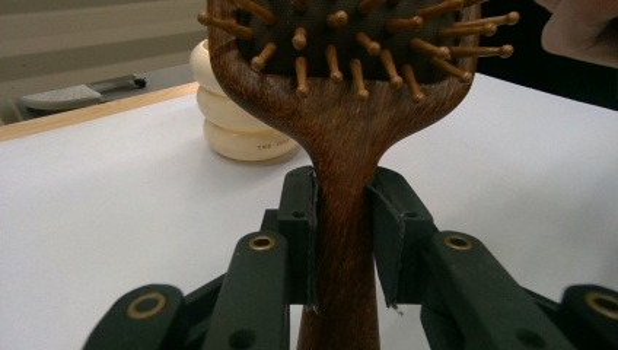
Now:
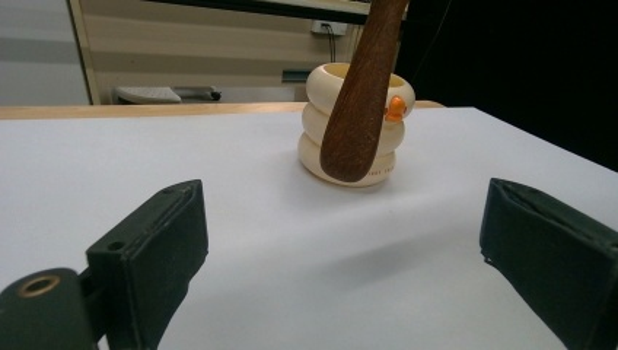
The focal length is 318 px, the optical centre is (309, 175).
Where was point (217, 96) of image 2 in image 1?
[143, 83]
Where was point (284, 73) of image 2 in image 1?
hidden
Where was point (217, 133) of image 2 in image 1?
[119, 135]
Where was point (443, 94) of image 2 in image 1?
hidden
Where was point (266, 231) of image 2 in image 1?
[177, 230]
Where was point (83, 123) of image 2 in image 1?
out of view
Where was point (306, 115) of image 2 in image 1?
[200, 99]
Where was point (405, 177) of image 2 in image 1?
hidden
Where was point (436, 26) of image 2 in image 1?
out of view
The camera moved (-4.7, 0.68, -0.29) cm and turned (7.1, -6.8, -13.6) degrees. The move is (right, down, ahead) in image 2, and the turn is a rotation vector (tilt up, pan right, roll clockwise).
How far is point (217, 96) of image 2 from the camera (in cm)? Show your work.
In image 1: (143, 83)
Lens distortion: small
Corrected for the turn = (143, 83) rotated by (-7.1, 6.8, 13.6) degrees = (212, 98)
Shift in x = 212 − 217 = -5 px, too small to triangulate
Depth ≈ 210.0 cm
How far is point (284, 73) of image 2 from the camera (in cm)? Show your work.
In image 1: hidden, so can't triangulate
Depth ≈ 155.0 cm
